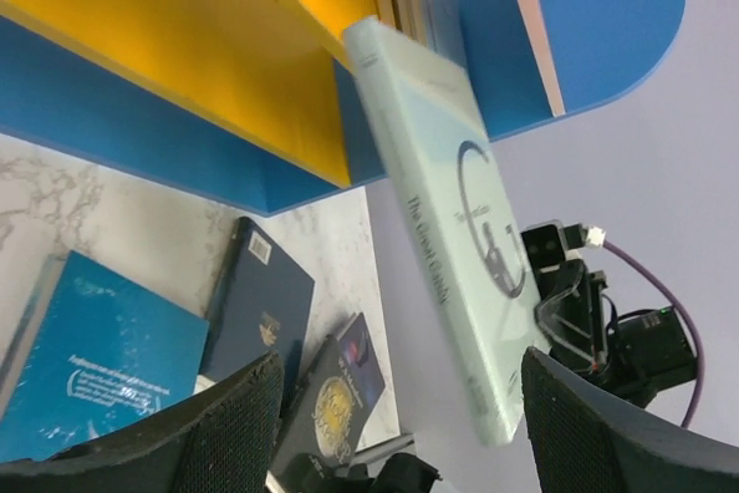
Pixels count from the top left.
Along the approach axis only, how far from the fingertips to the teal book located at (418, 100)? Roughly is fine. 16 cm
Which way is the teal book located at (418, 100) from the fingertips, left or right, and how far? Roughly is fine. Right 1 cm
